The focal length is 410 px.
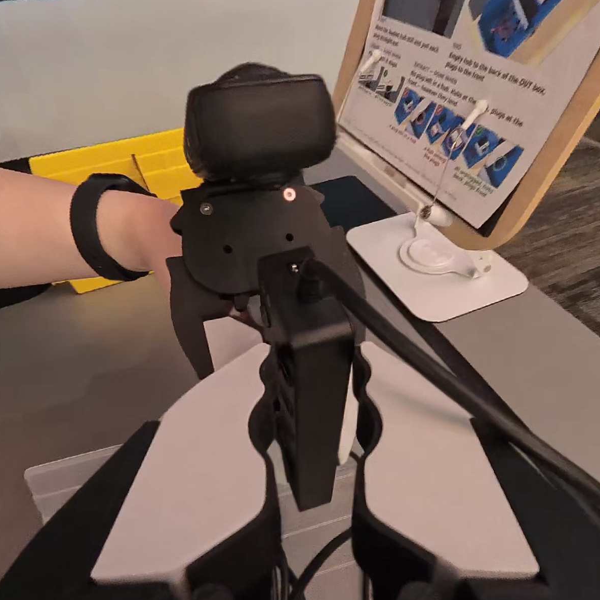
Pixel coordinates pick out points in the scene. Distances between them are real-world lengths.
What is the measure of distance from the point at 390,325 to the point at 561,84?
0.298 m

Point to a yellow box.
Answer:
(108, 163)

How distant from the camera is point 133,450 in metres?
0.084

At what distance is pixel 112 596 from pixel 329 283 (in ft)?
0.300

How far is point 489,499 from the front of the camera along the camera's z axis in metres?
0.068

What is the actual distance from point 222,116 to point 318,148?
0.095 feet

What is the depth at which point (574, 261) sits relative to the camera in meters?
1.726

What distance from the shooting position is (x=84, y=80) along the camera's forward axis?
269.3 centimetres

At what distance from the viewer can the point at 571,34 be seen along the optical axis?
0.992ft

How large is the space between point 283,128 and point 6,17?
305.6 centimetres

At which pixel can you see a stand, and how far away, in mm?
[465,288], 515 mm

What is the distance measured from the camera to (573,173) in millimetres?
2350

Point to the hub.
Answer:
(311, 389)

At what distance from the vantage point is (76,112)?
9.048ft

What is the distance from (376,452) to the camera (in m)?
0.080

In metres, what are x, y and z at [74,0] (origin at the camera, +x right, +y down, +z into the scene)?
(-1.164, -1.507, 2.521)

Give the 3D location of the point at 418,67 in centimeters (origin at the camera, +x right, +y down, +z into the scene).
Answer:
(11.7, -21.6, 43.5)

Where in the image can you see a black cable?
(430, 365)
